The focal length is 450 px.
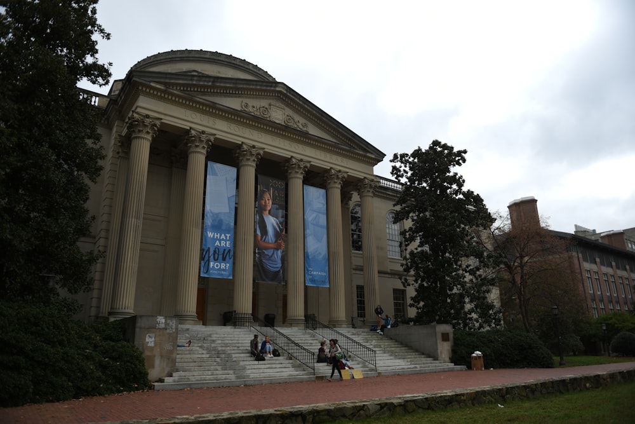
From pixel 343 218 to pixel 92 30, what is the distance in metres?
19.5

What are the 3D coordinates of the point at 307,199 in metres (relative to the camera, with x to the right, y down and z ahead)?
(-0.60, -0.69, 25.81)

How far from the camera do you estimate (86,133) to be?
1488 cm

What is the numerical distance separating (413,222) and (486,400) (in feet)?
55.1

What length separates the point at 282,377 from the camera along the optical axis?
1512cm

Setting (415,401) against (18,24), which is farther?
(18,24)

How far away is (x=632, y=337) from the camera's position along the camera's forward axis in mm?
36031

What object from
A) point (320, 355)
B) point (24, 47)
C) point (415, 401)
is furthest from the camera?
point (320, 355)

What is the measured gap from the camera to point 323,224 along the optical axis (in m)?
25.9

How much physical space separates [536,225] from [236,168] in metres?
20.8

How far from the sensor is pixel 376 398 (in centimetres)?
1020

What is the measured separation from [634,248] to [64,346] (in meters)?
91.1

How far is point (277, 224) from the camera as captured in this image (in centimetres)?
2353

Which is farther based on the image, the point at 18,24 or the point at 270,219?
the point at 270,219

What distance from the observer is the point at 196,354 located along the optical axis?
626 inches

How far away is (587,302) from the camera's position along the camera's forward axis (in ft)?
164

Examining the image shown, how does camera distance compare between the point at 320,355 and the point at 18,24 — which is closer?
the point at 18,24

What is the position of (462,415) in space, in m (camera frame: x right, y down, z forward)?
(2.80, 3.92, 8.68)

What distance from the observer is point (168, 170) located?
25.3m

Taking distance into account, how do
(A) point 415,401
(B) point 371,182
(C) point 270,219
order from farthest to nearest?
(B) point 371,182 > (C) point 270,219 > (A) point 415,401

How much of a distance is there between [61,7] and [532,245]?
3168 centimetres

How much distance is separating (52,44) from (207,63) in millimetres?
18349

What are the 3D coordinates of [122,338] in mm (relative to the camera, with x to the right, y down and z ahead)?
(-6284, 4067, 14469)
